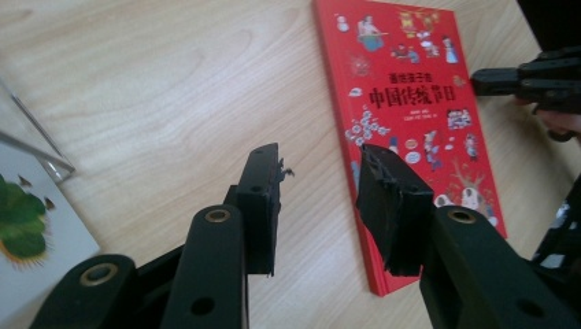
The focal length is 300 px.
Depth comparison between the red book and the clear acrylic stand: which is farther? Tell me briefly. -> I'd go with the red book.
